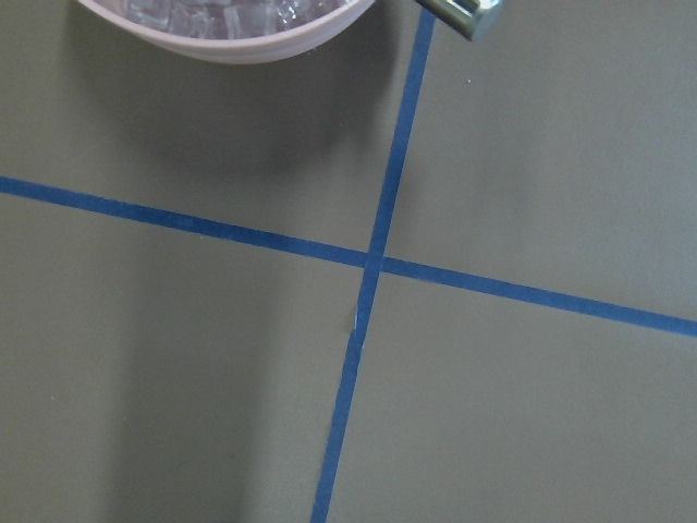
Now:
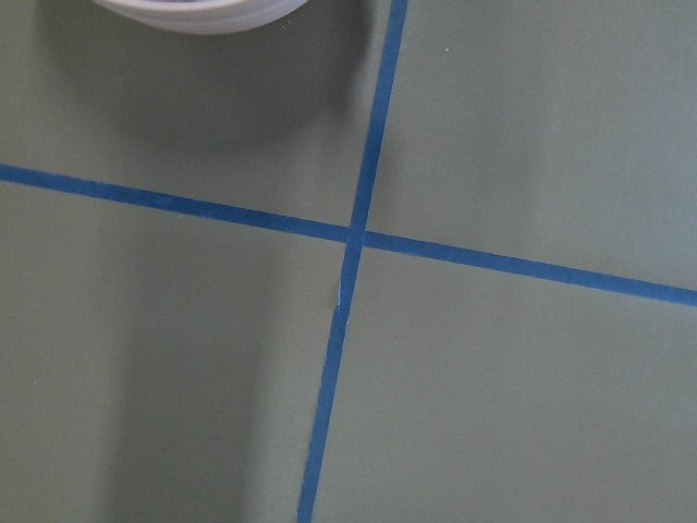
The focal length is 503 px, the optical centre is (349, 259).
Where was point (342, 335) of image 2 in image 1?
[358, 358]
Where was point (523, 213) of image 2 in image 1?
[539, 243]
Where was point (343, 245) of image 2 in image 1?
[361, 270]
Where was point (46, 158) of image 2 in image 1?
[69, 176]
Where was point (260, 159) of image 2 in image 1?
[282, 183]
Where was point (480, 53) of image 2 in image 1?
[502, 85]
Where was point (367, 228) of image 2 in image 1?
[385, 254]
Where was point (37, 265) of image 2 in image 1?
[57, 282]
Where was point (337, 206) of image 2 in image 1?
[356, 231]
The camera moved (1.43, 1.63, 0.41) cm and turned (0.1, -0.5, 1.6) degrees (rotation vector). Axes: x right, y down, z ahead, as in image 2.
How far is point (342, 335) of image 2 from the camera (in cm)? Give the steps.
Match in image 1: (358, 358)
Lens distortion: small
Corrected for the turn = (358, 358) rotated by (-0.1, 0.5, -1.6) degrees = (365, 359)
Shift in y = 359 - 335 = 24 px
Pixels from centre = 359 - 259 = 100 px
Depth = (focal length * move down - pixels from centre * move ahead) / shift = (503 * 1.63 - 100 * 0.41) / 24 = (819.89 - 41) / 24 = 778.89 / 24 = 32.5 cm
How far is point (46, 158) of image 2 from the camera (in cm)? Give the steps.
Match in image 1: (69, 176)
Lens distortion: small
Corrected for the turn = (69, 176) rotated by (-0.1, 0.5, -1.6) degrees = (73, 185)
Shift in x = 73 - 46 = 27 px
Pixels from centre = 73 - 349 = -276 px
Depth = (focal length * move right - pixels from centre * move ahead) / shift = (503 * 1.43 - (-276) * 0.41) / 27 = (719.29 - (-113.16)) / 27 = 832.45 / 27 = 30.8 cm
